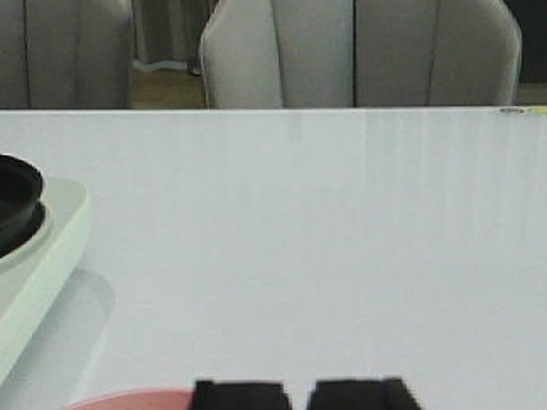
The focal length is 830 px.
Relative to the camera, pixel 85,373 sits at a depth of 46 cm.
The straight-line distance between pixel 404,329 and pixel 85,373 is 19 cm.
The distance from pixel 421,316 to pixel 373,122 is 41 cm.
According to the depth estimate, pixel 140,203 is 69 cm from the camera.
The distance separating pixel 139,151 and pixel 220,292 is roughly 31 cm.
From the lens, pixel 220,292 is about 55 cm away.
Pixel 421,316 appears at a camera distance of 51 cm.
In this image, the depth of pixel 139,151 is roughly 82 cm.
